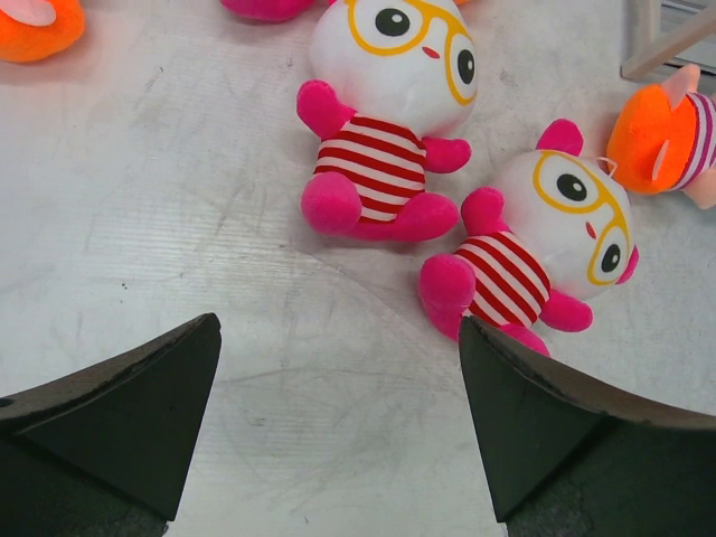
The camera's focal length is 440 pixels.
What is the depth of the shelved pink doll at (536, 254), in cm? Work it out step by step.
True size ≈ 16.4 cm
Edges: (445, 333), (617, 185)
Apparent size = √((617 - 445)² + (333 - 185)²) = 227 px
Distance = focal length × true size / apparent size = 440 × 16.4 / 227 = 31.8 cm
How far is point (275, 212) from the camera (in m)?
0.334
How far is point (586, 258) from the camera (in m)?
0.305
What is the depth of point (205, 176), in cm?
32.4
